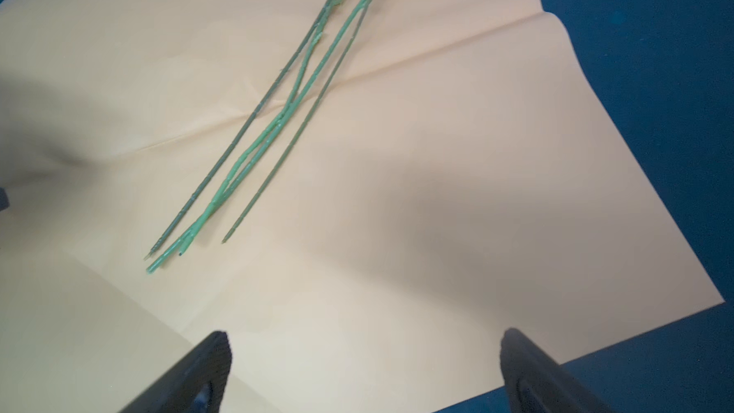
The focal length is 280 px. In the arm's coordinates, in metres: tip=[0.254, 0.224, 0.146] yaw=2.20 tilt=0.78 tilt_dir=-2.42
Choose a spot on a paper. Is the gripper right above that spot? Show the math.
Paper: pixel (459, 211)
Spot straight below the gripper: (370, 311)
Offset right in the image: about 0.078 m
Offset up in the image: about 0.075 m
Image right, in the arm's axes = (cos(yaw), sin(yaw)) = (cos(2.20), sin(2.20)) = (-0.589, 0.808)
Image up, in the arm's axes = (-sin(yaw), cos(yaw)) = (-0.808, -0.589)
Move = offset right * image right + offset up * image up = 0.078 * (-0.589, 0.808) + 0.075 * (-0.808, -0.589) = (-0.107, 0.019) m
Target = tip + move = (0.254, 0.224) + (-0.107, 0.019) = (0.147, 0.243) m
Length of the move = sqrt((-0.107)^2 + 0.019^2) = 0.109 m
Lined up (within 0.02 m)? 0.109 >= 0.02, so no
